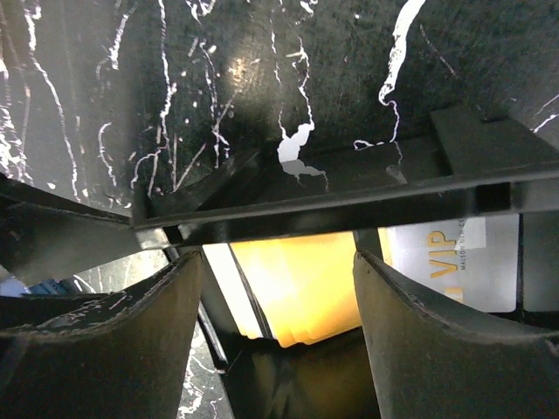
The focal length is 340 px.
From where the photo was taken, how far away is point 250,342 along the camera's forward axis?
19.9 centimetres

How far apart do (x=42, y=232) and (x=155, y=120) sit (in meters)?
0.078

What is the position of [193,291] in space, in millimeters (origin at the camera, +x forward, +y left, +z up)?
(132, 35, -30)

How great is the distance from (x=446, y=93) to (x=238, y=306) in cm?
14.3

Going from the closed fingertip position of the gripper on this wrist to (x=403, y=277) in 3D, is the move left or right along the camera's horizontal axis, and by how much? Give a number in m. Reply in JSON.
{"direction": "right", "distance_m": 0.040}

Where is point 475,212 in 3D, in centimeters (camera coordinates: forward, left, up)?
(8.5, -4.8, 0.0)

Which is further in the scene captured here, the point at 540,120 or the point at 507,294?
the point at 507,294

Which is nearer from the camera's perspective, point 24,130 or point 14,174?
point 24,130

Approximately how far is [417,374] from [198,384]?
0.262 meters

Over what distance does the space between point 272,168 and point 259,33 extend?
0.059m

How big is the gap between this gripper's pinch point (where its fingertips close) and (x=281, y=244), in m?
0.009

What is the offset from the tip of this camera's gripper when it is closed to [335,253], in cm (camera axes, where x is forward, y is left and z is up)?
(1.5, -2.7, 0.0)

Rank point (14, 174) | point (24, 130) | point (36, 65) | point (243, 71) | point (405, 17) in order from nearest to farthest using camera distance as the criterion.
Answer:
point (405, 17) → point (243, 71) → point (36, 65) → point (24, 130) → point (14, 174)

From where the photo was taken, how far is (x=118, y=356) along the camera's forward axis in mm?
72

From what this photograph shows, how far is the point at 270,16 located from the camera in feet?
0.468

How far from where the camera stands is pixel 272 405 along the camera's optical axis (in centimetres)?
16.7

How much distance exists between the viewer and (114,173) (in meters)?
0.206

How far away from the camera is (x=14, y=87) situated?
0.195 meters

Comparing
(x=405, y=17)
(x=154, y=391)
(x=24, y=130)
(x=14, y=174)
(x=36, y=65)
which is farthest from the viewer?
(x=14, y=174)

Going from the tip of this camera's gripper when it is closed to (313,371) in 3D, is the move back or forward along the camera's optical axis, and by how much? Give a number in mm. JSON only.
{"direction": "forward", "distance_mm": 29}

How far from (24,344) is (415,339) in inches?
3.02

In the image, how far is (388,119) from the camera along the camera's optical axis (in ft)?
0.491

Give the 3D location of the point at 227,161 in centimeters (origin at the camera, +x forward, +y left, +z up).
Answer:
(17.2, 2.8, 2.6)

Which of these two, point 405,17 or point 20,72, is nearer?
point 405,17

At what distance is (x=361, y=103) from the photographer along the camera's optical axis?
150 millimetres

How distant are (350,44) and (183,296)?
11.8 cm

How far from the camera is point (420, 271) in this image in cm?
17.2
